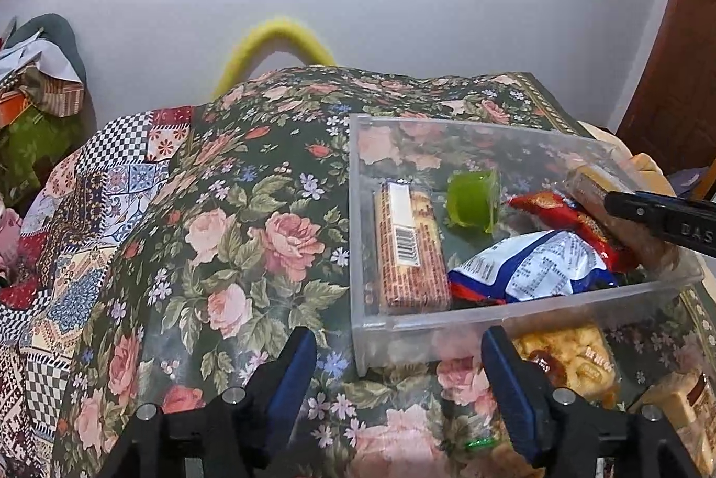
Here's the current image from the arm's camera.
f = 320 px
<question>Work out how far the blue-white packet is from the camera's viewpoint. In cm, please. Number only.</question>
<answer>16.9</answer>
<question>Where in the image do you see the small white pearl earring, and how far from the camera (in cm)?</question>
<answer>No small white pearl earring in view</answer>
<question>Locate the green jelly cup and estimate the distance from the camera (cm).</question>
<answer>472,198, 22.7 cm</answer>
